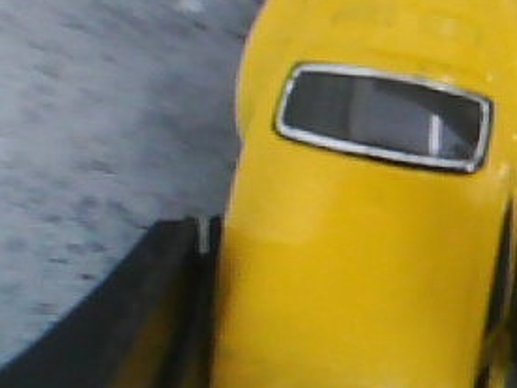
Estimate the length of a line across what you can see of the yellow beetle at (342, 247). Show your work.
Real size ≈ 3.4 cm
Edge pixels: (223, 233), (514, 268)
Apparent size = √((514 − 223)² + (268 − 233)²) = 293 px
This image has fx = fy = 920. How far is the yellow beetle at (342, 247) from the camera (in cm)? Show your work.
Depth = focal length × real size / apparent size = 920 × 3.4 / 293 = 10.7 cm
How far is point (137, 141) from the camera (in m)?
0.166
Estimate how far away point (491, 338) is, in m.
0.104
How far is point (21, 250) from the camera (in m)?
0.177
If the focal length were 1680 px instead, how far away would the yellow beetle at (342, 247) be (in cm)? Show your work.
Depth = focal length × real size / apparent size = 1680 × 3.4 / 293 = 19.5 cm
